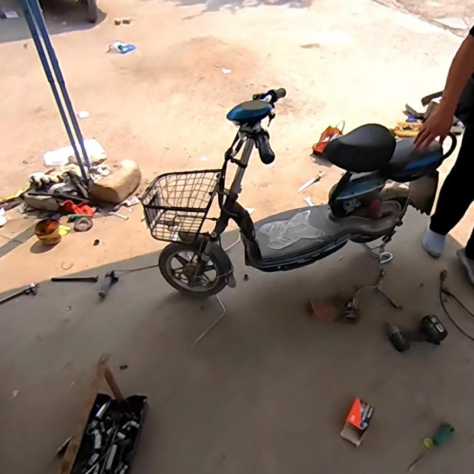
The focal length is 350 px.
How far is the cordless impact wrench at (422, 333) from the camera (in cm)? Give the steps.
Edge pixels: (389, 340), (445, 328)
Real size across the line of sight ≈ 25.1 cm
Apparent size = √((445 - 389)² + (340 - 328)²) = 57 px
Distance from the camera = focal length · real size / apparent size = 350 · 25.1 / 57 = 154.1 cm
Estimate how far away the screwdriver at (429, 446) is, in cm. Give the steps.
Edge pixels: (407, 469), (454, 428)
Real size across the line of sight ≈ 22.6 cm
Apparent size = √((454 - 407)² + (469 - 428)²) = 62 px
Distance from the camera = focal length · real size / apparent size = 350 · 22.6 / 62 = 127.6 cm
